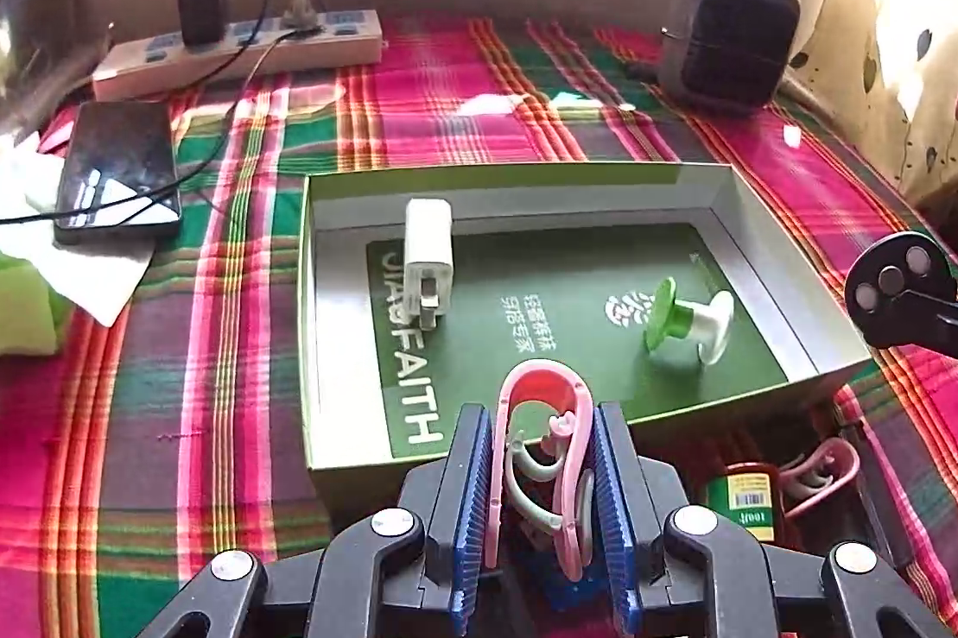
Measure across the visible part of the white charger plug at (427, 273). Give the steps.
True size ≈ 5.8 cm
Edge pixels: (425, 330), (430, 199)
Size in pixels = √((430 − 425)² + (330 − 199)²) = 131 px
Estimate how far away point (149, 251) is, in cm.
22.0
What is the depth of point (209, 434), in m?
0.171
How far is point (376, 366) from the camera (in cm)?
20.6
